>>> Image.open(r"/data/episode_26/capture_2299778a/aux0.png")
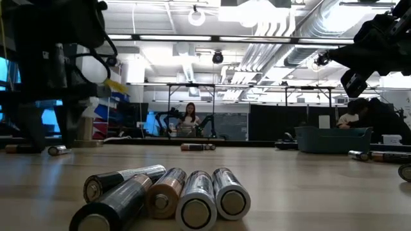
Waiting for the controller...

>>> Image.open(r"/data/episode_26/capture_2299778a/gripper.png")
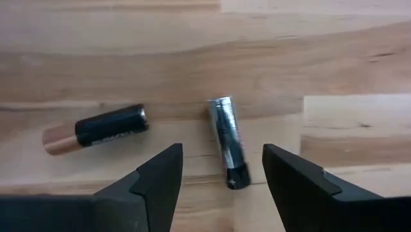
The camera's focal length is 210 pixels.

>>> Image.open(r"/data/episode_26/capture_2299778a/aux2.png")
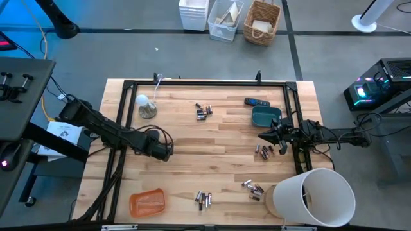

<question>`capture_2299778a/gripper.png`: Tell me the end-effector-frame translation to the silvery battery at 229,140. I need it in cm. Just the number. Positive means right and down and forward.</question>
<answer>[0.2, -0.8, 0.0]</answer>
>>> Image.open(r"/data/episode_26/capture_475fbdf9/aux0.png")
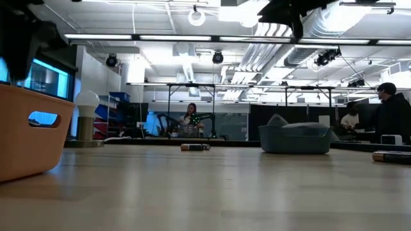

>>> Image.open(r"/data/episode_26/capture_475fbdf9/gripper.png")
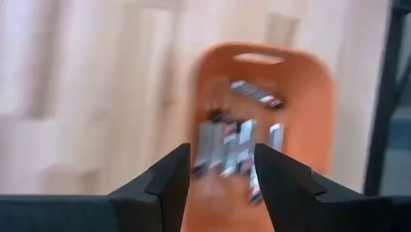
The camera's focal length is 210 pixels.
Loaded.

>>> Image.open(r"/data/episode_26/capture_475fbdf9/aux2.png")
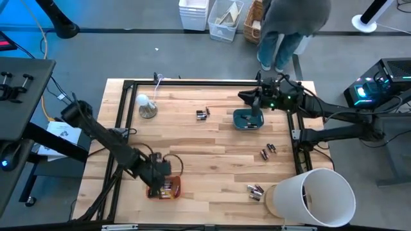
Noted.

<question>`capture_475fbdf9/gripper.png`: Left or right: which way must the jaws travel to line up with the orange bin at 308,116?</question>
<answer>right</answer>
